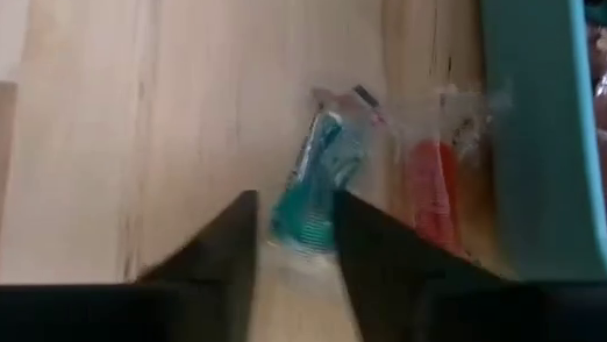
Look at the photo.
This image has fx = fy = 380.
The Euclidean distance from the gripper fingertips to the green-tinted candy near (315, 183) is 1.6 cm.
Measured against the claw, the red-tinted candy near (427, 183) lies right.
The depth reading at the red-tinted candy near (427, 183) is 12.3 cm.
